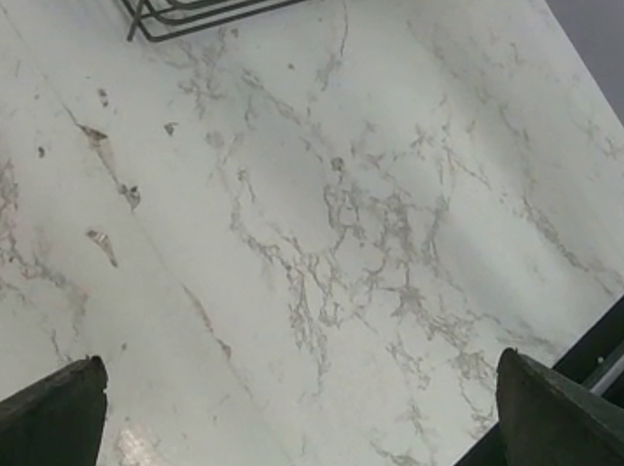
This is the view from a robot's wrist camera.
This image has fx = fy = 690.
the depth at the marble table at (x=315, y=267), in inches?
18.7 inches
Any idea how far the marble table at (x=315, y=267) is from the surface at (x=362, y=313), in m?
0.047 metres
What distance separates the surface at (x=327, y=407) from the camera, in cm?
44.1 centimetres
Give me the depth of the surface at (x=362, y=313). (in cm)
48.0 centimetres
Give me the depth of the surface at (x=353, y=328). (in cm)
47.2 centimetres
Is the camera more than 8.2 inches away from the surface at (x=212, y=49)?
yes
